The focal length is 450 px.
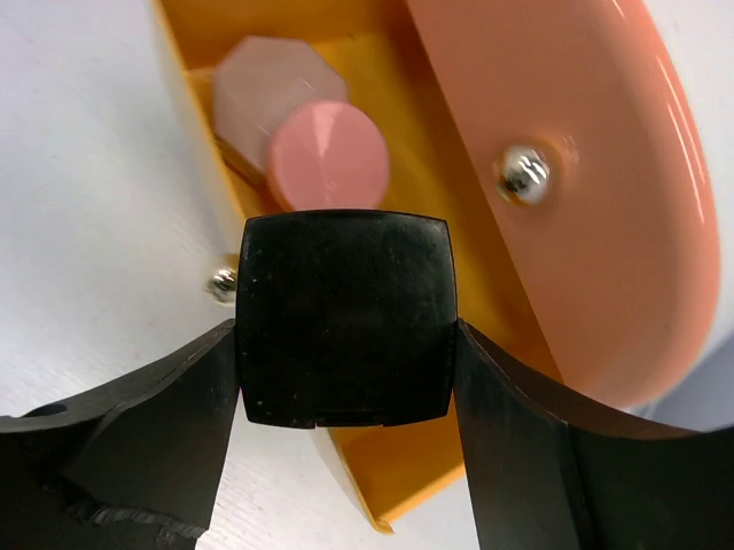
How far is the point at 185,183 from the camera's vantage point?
309 mm

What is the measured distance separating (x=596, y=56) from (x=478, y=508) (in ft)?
0.415

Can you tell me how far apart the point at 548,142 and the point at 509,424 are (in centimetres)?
10.1

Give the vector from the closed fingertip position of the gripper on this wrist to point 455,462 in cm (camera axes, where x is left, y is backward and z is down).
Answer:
(-4.4, -3.9, 6.0)

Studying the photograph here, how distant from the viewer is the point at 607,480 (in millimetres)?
54

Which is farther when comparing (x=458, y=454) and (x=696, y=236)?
(x=458, y=454)

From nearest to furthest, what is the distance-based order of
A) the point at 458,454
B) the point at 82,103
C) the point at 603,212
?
the point at 603,212
the point at 458,454
the point at 82,103

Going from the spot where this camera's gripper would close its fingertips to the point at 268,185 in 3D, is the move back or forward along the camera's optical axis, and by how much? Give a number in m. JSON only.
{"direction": "forward", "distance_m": 0.049}

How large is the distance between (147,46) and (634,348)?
0.340m

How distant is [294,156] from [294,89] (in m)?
0.037

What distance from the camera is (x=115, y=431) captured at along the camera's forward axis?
7.2cm

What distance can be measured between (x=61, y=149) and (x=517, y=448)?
1.059 ft

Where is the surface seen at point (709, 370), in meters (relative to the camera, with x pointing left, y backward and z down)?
(-0.371, -0.482, 0.097)

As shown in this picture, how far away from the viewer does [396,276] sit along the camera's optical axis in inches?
5.28

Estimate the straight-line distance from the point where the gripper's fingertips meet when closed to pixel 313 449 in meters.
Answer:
0.217

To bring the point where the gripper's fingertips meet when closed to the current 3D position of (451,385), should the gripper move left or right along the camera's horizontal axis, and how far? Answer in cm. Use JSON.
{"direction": "right", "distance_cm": 3.2}

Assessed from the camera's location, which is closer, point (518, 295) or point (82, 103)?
point (518, 295)

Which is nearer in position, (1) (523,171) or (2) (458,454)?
(1) (523,171)

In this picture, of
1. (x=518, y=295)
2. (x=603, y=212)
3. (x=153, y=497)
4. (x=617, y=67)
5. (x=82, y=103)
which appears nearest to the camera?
(x=153, y=497)

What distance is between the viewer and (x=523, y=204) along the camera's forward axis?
0.547 ft

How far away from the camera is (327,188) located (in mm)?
195

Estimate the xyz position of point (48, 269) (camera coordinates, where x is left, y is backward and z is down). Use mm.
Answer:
(201, -280, -8)

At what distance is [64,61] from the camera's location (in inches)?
11.30

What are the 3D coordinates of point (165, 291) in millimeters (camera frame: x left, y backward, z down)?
(137, -303, 7)

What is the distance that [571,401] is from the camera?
8.2 centimetres

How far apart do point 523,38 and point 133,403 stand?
14.8 cm

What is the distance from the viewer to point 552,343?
18.9 centimetres
